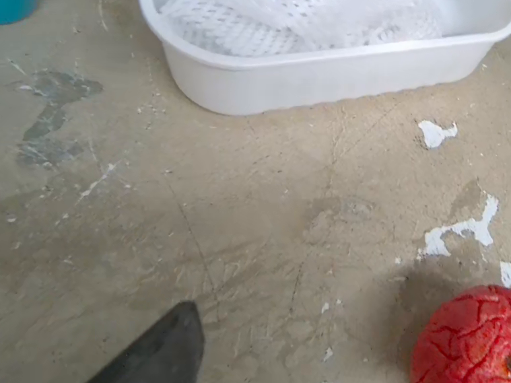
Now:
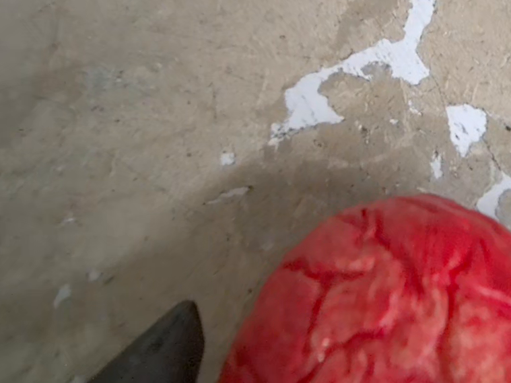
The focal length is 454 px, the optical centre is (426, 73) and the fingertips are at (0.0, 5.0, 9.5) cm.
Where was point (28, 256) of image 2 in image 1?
[313, 284]
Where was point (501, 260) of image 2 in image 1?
out of view
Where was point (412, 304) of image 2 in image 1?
out of view
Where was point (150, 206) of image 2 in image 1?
[363, 275]
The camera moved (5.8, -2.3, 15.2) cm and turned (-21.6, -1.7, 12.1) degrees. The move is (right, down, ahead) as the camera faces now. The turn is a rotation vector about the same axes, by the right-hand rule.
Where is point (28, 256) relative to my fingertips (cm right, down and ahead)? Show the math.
In image 1: (313, 284)
Lens distortion: small
With the camera's turn undone = (313, 284) rotated by (21.6, 1.7, -12.1) degrees = (362, 115)
Shift in x = 362 - 28 = 334 px
Pixels from centre = 362 - 426 = -64 px
Depth = (focal length · move right - pixels from centre · move ahead) / shift = (454 · 5.8 - (-64) · 15.2) / 334 = (2633.2 - (-972.8)) / 334 = 3606 / 334 = 10.8 cm
Right of the camera ≈ -9.5 cm
Down from the camera ≈ 4.1 cm
From the fingertips = (right, down, depth) - fingertips = (-9.5, 4.1, 10.8) - (0.0, 5.0, 9.5) = (-9.5, -0.9, 1.3) cm
Between the fingers? no
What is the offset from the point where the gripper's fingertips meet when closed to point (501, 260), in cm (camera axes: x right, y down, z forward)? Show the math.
In image 1: out of view, so can't triangulate
Depth ≈ 7.7 cm
Right of the camera ≈ 1.3 cm
Down from the camera ≈ 3.0 cm
From the fingertips = (right, down, depth) - fingertips = (1.3, 3.0, 7.7) - (0.0, 5.0, 9.5) = (1.3, -2.0, -1.8) cm
Between the fingers? no
